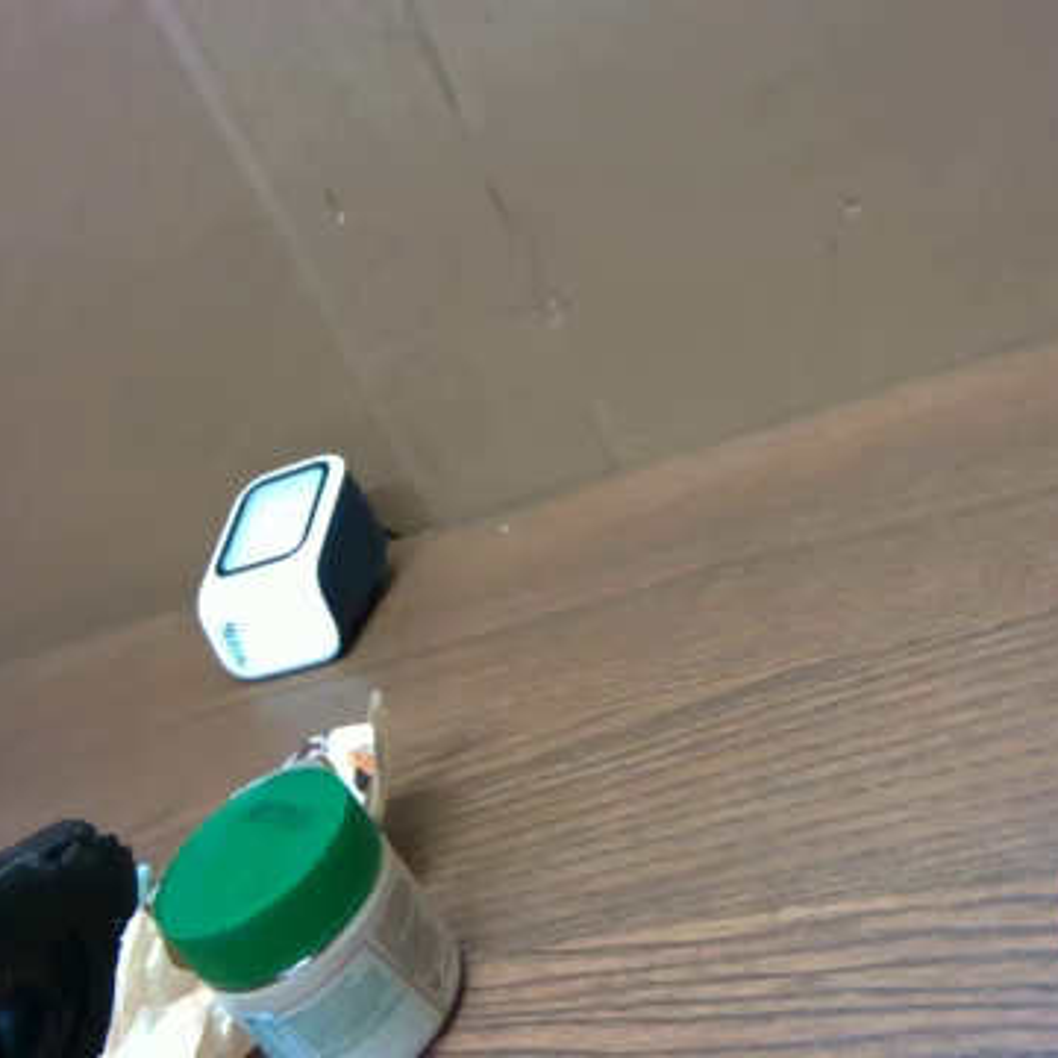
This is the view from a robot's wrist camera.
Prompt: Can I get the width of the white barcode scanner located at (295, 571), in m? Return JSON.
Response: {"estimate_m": 0.124}

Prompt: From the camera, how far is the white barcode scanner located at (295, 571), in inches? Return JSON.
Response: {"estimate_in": 22.1}

